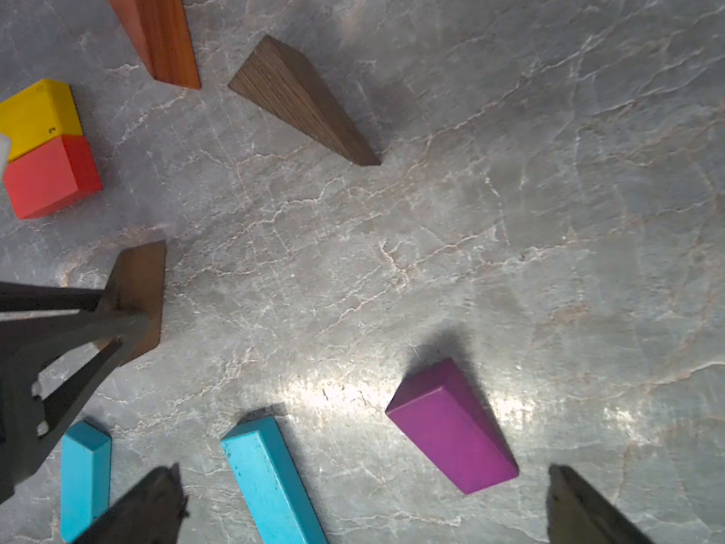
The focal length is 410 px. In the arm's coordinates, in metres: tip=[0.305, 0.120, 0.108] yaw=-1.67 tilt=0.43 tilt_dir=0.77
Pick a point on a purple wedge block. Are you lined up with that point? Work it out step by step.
Purple wedge block: pixel (436, 412)
Going straight down, the gripper lands at: (430, 341)
Gap right in the picture ~ 0.007 m
Gap up in the picture ~ -0.020 m
Picture right, in the arm's axes = (cos(yaw), sin(yaw)) = (cos(-1.67), sin(-1.67)) = (-0.099, -0.995)
Picture up, in the arm's axes = (-sin(yaw), cos(yaw)) = (0.995, -0.099)
Move = gap right * picture right + gap up * picture up = 0.007 * (-0.099, -0.995) + (-0.020) * (0.995, -0.099) = (-0.021, -0.005) m
New position = tip + move = (0.305, 0.120) + (-0.021, -0.005) = (0.284, 0.115) m
Distance to move = sqrt((-0.021)**2 + (-0.005)**2) = 0.022 m
Lined up (within 0.02 m)? 0.022 >= 0.02, so no
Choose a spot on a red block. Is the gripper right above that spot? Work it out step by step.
Red block: pixel (49, 178)
Going straight down, the gripper lands at: (430, 341)
Gap right in the picture ~ -0.215 m
Gap up in the picture ~ 0.068 m
Picture right, in the arm's axes = (cos(yaw), sin(yaw)) = (cos(-1.67), sin(-1.67)) = (-0.099, -0.995)
Picture up, in the arm's axes = (-sin(yaw), cos(yaw)) = (0.995, -0.099)
Move = gap right * picture right + gap up * picture up = -0.215 * (-0.099, -0.995) + 0.068 * (0.995, -0.099) = (0.089, 0.207) m
New position = tip + move = (0.305, 0.120) + (0.089, 0.207) = (0.394, 0.327) m
Distance to move = sqrt(0.089**2 + 0.207**2) = 0.225 m
Lined up (within 0.02 m)? 0.225 >= 0.02, so no
